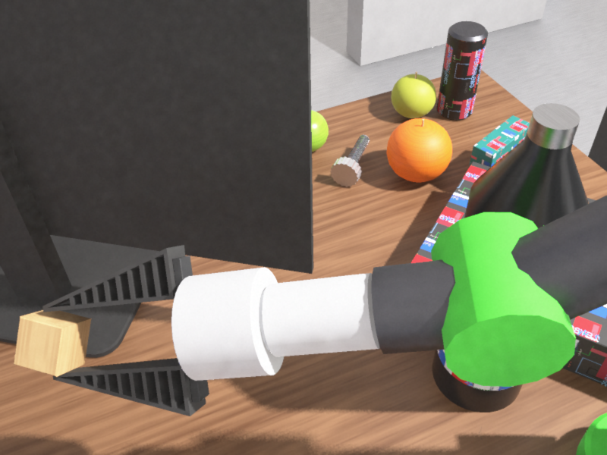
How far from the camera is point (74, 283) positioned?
0.726 meters

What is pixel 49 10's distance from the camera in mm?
474

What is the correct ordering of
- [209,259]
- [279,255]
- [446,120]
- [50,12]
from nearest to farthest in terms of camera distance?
[50,12], [279,255], [209,259], [446,120]

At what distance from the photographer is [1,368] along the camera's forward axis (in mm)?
660

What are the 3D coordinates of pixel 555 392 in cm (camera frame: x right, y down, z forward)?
(24.7, 16.1, 62.7)

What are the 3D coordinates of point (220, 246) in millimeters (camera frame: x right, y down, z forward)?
(-81, 19, 622)

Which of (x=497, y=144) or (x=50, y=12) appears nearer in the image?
(x=50, y=12)

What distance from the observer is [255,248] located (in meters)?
0.613

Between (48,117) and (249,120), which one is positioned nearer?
(249,120)

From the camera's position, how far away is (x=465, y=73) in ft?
2.910

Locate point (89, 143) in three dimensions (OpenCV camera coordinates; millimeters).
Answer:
(-188, -73, 562)

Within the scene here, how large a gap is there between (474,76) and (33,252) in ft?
2.016

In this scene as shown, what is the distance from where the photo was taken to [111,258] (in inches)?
29.62

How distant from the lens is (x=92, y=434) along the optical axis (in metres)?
0.606

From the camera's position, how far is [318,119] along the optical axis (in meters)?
0.869

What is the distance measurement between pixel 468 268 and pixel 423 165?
0.457 metres

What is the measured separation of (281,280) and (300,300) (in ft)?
1.142

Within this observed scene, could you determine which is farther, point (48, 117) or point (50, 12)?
point (48, 117)

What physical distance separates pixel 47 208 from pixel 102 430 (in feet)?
0.730

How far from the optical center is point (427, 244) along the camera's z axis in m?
0.693

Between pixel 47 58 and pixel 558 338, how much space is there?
1.384 ft

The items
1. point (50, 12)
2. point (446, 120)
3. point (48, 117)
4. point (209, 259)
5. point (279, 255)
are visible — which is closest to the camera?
point (50, 12)

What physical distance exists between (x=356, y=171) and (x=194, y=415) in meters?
0.370
